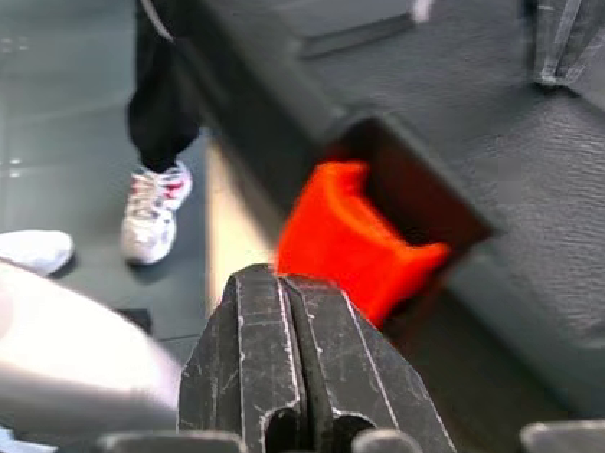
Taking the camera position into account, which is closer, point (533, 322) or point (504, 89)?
point (533, 322)

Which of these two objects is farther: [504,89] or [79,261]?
[79,261]

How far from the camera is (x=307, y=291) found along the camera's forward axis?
3.63 inches

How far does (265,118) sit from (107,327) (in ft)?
0.798

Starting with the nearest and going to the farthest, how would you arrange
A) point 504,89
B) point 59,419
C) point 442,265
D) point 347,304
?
point 347,304 < point 442,265 < point 504,89 < point 59,419

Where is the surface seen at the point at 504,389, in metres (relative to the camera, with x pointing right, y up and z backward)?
(0.036, -0.029, -0.105)

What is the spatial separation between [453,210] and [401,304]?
0.023m

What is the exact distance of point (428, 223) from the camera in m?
0.121

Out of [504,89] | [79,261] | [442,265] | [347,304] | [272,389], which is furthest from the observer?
[79,261]

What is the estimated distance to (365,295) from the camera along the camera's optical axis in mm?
123

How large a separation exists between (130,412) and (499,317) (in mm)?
299

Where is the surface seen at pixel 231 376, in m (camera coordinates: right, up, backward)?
(-0.008, -0.017, -0.066)

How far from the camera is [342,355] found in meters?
0.070

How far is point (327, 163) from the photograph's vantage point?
0.127m

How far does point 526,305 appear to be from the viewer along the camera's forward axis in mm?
103

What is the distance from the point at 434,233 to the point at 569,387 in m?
0.038

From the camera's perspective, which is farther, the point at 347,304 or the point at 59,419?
the point at 59,419

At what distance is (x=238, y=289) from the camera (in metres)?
0.083

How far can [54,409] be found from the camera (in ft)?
1.006

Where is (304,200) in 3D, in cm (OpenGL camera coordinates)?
(0.0, 0.6, -12.8)

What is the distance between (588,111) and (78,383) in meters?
0.282

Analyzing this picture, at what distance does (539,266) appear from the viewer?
114 millimetres

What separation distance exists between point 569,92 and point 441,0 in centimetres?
4.4
